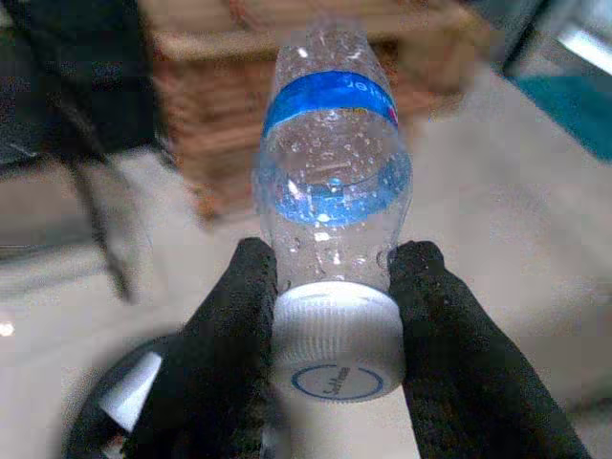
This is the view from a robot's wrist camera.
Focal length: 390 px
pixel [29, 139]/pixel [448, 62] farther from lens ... Pixel [448, 62]
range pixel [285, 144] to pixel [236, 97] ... 78.6 cm
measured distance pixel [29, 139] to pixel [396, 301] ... 60.9 cm
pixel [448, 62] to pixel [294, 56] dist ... 114.8 cm
